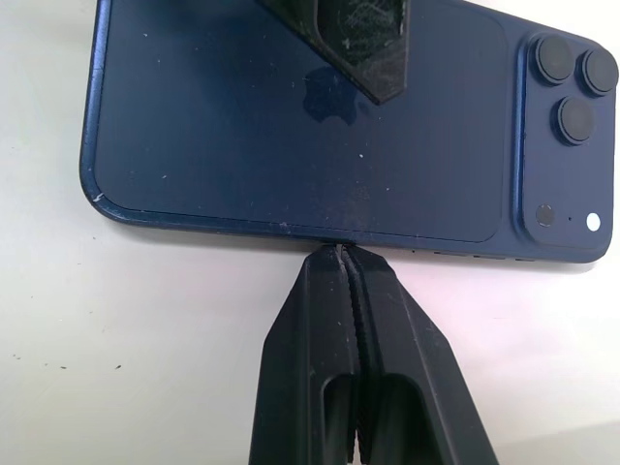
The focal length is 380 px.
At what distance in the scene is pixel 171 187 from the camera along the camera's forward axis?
0.086 m

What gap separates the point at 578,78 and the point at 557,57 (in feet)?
0.040

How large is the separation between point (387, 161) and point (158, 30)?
0.207 feet

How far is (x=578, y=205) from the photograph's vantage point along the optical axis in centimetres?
12.3

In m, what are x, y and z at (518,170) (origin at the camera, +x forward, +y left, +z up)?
(0.115, -0.064, 0.018)

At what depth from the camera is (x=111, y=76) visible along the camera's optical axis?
8.4 cm

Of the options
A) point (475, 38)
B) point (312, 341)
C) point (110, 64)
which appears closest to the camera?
point (312, 341)

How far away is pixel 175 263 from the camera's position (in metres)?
0.099

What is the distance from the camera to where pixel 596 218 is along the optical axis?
0.126m

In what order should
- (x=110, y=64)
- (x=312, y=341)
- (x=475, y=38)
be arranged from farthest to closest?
(x=475, y=38) → (x=110, y=64) → (x=312, y=341)

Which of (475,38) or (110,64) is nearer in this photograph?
(110,64)

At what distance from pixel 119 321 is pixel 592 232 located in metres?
0.147

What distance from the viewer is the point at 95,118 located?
83 millimetres

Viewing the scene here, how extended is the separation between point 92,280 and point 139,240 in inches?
0.57

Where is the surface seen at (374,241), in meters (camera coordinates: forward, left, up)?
(0.098, -0.018, -0.002)

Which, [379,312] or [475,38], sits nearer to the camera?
[379,312]

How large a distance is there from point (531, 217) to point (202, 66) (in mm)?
102

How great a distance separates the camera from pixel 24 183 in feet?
0.304

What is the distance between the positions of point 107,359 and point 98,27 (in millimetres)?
78

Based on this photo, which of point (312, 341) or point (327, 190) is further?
point (327, 190)

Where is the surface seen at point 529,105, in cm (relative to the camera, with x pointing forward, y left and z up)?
(11.8, -7.0, 3.9)

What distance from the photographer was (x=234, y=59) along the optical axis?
9.1 centimetres

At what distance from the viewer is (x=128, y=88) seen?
85 millimetres
